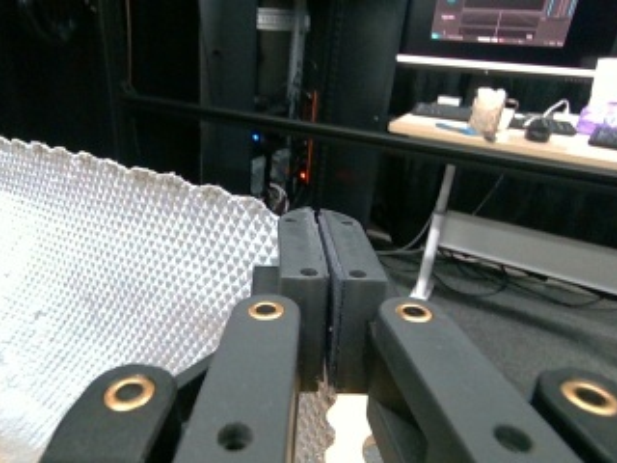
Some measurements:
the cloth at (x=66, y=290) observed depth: 18.8 cm.
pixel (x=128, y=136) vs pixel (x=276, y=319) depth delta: 130.0 cm.
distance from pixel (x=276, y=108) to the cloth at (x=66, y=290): 183.5 cm.
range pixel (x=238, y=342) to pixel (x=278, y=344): 0.6 cm.
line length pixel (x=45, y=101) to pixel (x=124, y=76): 24.6 cm.
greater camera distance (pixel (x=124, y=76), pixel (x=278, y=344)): Pixel (x=124, y=76).
